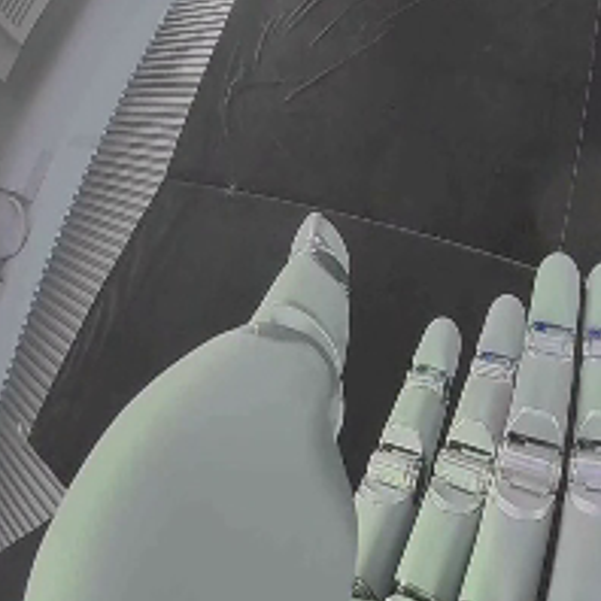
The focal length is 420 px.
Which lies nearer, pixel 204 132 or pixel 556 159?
pixel 556 159

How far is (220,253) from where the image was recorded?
37.61 inches

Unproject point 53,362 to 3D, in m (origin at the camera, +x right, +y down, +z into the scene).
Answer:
(-0.808, 0.145, 1.201)

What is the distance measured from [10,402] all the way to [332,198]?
4.103 feet

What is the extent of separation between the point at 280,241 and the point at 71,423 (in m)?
0.655

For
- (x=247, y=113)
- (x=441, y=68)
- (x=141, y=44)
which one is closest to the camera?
(x=441, y=68)

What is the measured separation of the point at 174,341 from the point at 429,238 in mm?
579

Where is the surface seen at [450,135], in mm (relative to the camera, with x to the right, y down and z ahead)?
(310, -282, 812)

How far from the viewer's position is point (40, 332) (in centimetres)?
127.8

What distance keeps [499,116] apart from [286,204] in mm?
485

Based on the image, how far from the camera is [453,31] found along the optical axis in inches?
35.10

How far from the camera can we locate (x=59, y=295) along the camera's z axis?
1288mm

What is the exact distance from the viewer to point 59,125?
1.592 metres

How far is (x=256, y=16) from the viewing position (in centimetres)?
119.4

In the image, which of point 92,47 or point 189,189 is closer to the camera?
point 189,189

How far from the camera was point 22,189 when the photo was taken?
5.124 feet

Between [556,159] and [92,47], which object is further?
[92,47]

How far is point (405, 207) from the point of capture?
0.809 meters

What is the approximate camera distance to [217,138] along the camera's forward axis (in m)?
1.092

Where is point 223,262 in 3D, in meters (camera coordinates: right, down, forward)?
(-0.178, -0.071, 0.941)

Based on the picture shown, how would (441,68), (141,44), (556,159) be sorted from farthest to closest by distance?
(141,44)
(441,68)
(556,159)

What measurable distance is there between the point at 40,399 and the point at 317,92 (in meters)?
1.120

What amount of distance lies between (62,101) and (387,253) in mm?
1612
